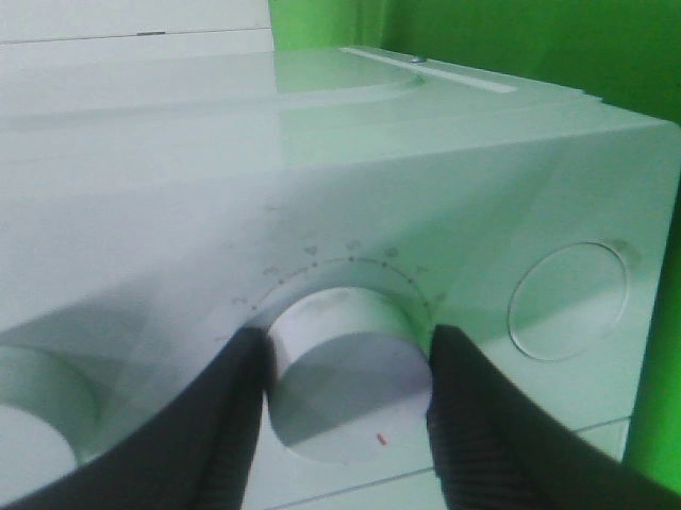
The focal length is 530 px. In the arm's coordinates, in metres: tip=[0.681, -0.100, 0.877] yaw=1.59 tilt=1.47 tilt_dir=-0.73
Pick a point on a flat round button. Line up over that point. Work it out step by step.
Flat round button: pixel (569, 303)
Where the gripper would land: (342, 373)
Error right in the image ≈ -0.009 m, after correcting for the viewing angle (in raw pixels, the point is right of the landing spot)
Error up in the image ≈ -0.004 m
Image right, in the arm's axes = (cos(yaw), sin(yaw)) = (cos(1.59), sin(1.59)) = (-0.019, 1.000)
Image up, in the arm's axes = (-sin(yaw), cos(yaw)) = (-1.000, -0.019)
Move = error right × image right + error up × image up = -0.009 × (-0.019, 1.000) + (-0.004) × (-1.000, -0.019) = (0.004, -0.009) m
New position = tip + move = (0.681, -0.100) + (0.004, -0.009) = (0.685, -0.109) m
Length of the move = √(0.004² + (-0.009)²) = 0.010 m
Lined up already (within 0.02 m)? 0.010 < 0.02, so yes
